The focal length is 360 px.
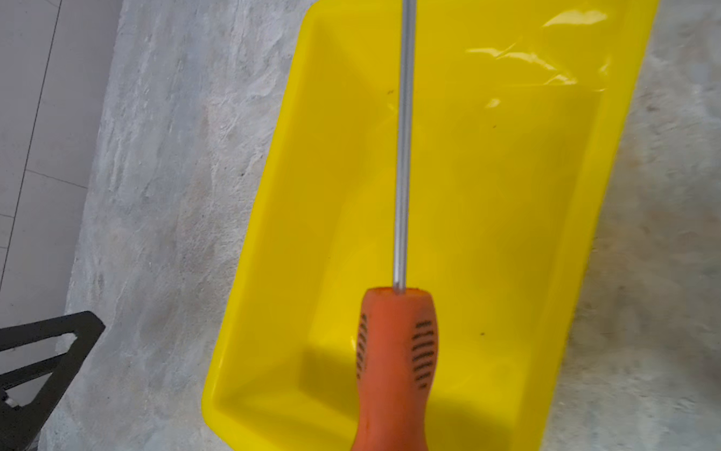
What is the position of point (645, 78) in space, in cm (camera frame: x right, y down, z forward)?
(15.6, -7.4, 19.2)

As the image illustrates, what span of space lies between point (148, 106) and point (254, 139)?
21.5cm

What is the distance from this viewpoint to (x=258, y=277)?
226 mm

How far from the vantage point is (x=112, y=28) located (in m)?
0.629

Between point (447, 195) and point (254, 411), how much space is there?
17.7 centimetres

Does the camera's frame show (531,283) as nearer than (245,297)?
Yes

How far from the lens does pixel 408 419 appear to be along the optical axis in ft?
0.223

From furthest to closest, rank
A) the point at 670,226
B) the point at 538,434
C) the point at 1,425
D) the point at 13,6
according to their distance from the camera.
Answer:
the point at 13,6 > the point at 1,425 > the point at 670,226 > the point at 538,434

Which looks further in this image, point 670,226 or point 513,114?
point 513,114

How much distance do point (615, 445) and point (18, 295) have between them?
66.6cm

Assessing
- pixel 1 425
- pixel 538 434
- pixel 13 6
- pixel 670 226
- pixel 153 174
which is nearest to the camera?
pixel 538 434

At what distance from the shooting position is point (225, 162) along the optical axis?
0.382 meters

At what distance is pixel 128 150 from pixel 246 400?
0.393m

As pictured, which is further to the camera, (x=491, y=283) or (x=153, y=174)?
(x=153, y=174)

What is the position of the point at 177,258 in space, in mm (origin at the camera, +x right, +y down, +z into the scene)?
(-187, 35, 394)

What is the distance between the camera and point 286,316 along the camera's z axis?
0.247m

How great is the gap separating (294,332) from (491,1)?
0.704 feet

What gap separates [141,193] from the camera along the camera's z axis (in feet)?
1.508

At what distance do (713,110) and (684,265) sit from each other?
0.075 m

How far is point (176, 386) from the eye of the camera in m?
0.352

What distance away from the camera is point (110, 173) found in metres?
0.514

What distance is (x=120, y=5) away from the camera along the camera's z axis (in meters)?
0.641

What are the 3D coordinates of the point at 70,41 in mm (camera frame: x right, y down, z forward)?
(-403, -238, 587)
